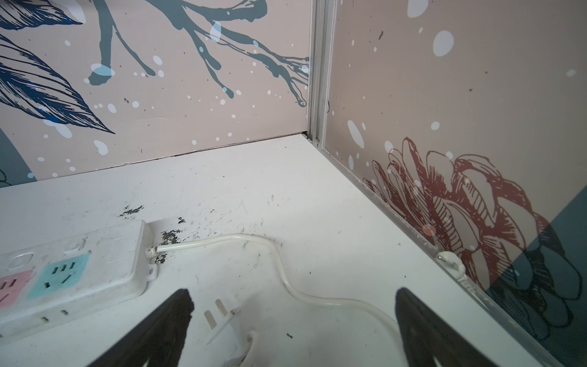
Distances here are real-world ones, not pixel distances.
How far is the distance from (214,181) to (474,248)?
1.236 feet

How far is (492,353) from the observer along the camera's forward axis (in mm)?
168

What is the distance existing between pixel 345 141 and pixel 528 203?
29.8cm

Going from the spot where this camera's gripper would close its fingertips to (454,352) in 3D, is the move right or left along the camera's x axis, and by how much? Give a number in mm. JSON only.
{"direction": "right", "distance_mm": 48}

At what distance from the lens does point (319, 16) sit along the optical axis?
412 millimetres

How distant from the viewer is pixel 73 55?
0.329 m

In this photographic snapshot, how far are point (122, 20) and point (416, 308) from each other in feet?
1.641

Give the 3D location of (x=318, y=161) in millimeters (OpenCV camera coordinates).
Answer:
(51, -35, 406)

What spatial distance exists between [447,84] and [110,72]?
0.511 m

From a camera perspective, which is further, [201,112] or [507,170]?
[201,112]

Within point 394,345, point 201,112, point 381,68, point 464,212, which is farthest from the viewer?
point 201,112

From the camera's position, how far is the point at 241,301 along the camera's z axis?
200mm

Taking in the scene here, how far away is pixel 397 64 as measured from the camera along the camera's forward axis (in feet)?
0.940

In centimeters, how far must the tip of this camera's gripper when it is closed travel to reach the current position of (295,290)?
12.4

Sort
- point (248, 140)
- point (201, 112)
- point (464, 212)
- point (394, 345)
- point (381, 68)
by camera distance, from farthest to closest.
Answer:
point (248, 140)
point (201, 112)
point (381, 68)
point (464, 212)
point (394, 345)

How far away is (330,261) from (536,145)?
211 millimetres

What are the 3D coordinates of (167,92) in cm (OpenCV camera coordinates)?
(-24.4, -16.0, 39.9)

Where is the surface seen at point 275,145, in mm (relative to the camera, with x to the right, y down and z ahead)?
(-37, -72, 459)

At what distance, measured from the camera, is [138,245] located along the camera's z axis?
21.5 cm

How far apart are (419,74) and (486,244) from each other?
20.6cm

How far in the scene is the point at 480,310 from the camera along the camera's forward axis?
193 mm

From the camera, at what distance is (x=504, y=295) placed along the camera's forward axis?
0.762ft

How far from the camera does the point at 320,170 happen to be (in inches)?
14.95

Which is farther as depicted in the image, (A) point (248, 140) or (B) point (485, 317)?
(A) point (248, 140)

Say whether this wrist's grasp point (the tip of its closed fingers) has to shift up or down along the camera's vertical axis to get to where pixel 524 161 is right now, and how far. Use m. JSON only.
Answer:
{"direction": "up", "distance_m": 0.067}

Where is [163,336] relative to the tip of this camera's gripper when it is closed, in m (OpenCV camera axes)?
(-0.047, 0.004, -0.018)

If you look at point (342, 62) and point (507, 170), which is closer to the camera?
point (507, 170)
